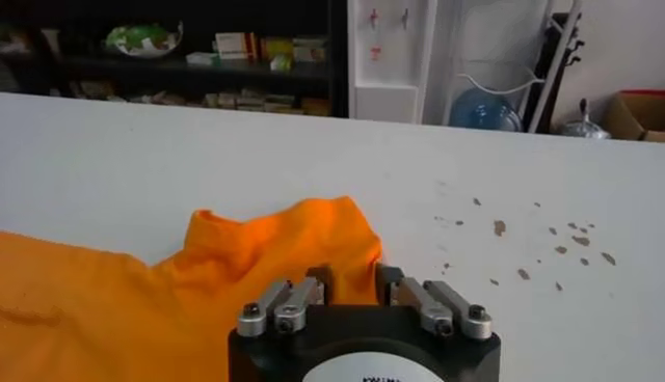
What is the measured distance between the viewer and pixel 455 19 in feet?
4.568

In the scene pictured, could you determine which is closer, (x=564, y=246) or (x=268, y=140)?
(x=564, y=246)

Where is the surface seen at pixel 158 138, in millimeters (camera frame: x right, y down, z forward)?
(-198, -60, 377)

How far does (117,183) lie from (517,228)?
348mm

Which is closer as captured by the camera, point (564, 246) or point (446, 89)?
point (564, 246)

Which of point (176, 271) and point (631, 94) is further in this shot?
point (631, 94)

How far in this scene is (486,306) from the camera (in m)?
0.205

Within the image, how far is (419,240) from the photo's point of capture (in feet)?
0.815

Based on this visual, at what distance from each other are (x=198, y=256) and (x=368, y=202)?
0.444ft

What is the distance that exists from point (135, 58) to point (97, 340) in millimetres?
1778

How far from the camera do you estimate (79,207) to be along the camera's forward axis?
0.292m

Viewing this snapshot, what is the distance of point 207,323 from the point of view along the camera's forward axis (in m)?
0.202

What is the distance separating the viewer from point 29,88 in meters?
2.061

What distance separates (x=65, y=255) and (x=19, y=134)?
26.1 cm

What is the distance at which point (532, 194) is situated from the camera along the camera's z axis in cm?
28.2

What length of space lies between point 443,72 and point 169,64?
1.261m

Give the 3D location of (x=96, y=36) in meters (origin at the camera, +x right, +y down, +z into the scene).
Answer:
(-1.228, -0.795, 1.723)

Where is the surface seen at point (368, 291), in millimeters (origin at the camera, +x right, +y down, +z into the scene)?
(22, 70, 240)

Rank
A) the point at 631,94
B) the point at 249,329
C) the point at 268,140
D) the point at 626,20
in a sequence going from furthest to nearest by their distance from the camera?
the point at 631,94, the point at 626,20, the point at 268,140, the point at 249,329

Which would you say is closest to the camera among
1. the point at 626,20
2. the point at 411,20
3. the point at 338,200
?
the point at 338,200

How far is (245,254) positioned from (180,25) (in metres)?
1.841

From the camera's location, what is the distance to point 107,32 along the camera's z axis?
1.747 meters

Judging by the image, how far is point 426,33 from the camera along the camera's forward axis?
1170 mm
